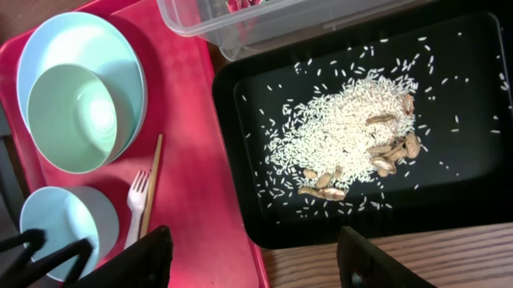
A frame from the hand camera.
How far to the side of the end effector does the bowl at pixel <72, 211> lie?
[A] 24.8 cm to the left [B] 24.8 cm to the right
[A] 24.8 cm to the left
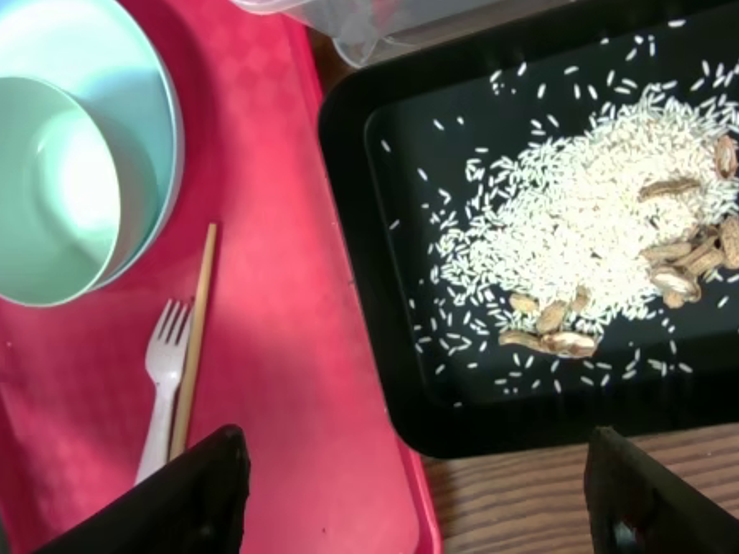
How far to the side of the end effector does the bowl at pixel <45, 218> lie?
[A] 22.8 cm to the left [B] 22.8 cm to the right
[A] 22.8 cm to the left
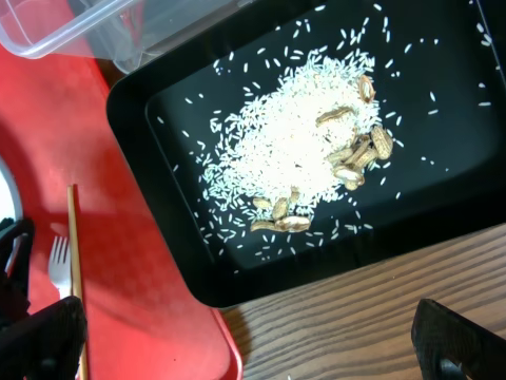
How far to the side of the end effector does the red serving tray at pixel <25, 101> lie?
[A] 20.4 cm to the right [B] 20.4 cm to the left
[B] 20.4 cm to the left
